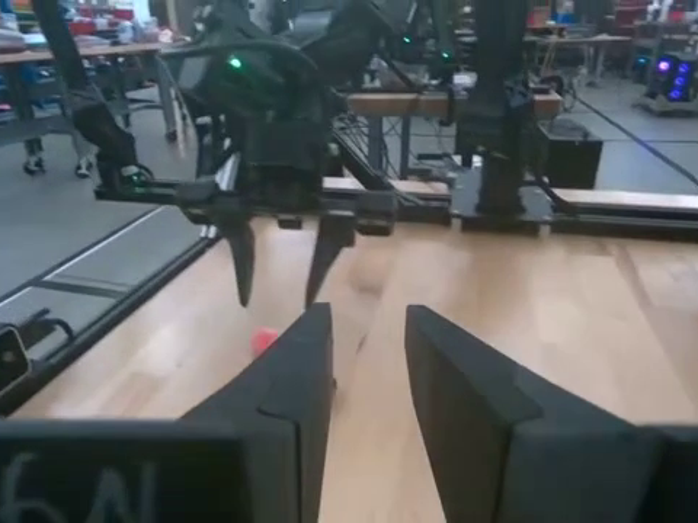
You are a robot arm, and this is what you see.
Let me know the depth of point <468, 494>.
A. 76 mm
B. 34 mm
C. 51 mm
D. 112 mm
A
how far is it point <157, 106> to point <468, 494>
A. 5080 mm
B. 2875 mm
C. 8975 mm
A
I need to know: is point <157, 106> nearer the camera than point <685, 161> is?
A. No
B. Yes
A
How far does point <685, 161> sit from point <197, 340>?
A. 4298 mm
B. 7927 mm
A
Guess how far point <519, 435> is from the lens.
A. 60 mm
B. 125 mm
A
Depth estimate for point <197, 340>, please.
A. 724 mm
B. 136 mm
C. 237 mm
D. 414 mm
D
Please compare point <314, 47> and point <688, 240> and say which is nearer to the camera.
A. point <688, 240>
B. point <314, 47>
B
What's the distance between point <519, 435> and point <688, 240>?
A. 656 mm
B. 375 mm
A
